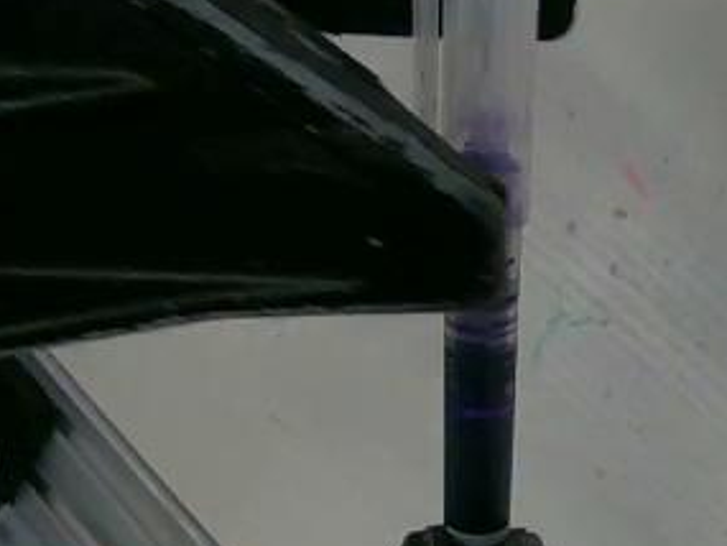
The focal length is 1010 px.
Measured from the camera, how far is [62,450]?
0.415 meters

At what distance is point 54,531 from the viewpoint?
41.6cm

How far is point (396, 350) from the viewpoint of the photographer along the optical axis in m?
0.328

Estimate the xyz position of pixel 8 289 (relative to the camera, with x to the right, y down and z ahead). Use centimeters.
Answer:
(-3.4, 0.2, 10.1)

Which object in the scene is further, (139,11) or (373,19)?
(373,19)

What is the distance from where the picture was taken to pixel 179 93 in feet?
0.287

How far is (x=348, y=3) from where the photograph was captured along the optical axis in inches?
6.06

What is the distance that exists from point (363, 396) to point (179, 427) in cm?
8.4

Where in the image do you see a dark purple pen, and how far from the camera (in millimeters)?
(478,417), 129 millimeters

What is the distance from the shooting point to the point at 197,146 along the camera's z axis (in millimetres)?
90

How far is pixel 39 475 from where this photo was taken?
1.385 ft

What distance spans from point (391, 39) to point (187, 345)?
0.135m

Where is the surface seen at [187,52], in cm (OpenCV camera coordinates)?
(-1.4, -1.8, 8.5)

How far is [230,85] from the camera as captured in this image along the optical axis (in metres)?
0.086

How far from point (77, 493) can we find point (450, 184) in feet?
1.165

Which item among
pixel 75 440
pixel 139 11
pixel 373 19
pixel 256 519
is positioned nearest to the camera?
pixel 139 11

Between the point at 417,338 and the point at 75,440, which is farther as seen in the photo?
the point at 75,440
